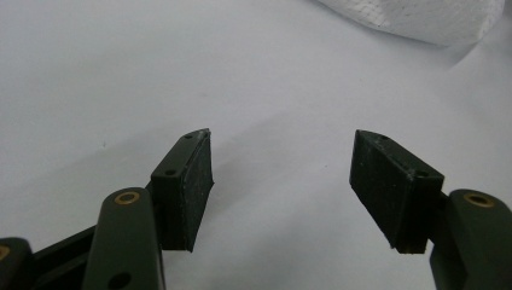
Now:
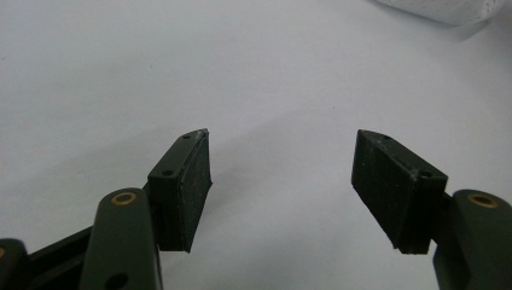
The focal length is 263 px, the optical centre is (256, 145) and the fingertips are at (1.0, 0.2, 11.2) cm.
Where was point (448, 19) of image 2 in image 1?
[442, 41]
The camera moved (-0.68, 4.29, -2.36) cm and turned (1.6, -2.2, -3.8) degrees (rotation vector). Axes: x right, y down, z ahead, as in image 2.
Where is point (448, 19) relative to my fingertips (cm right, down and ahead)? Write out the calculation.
In image 1: (442, 41)
Lens distortion: small
Corrected for the turn = (442, 41) rotated by (-1.6, 2.2, 3.8) degrees = (462, 60)
Shift in y = 60 - 19 = 41 px
Pixels from centre = 60 - 145 = -85 px
Depth = (focal length * move down - pixels from centre * move ahead) / shift = (263 * 4.29 - (-85) * (-2.36)) / 41 = (1128.27 - 200.6) / 41 = 927.67 / 41 = 22.6 cm
Right of the camera ~ 16.7 cm
Down from the camera ~ -10.9 cm
Offset = (right, down, depth) - fingertips = (16.7, -10.9, 22.6) - (1.0, 0.2, 11.2) = (15.7, -11.1, 11.4) cm
Is that point where the fingertips would close? no
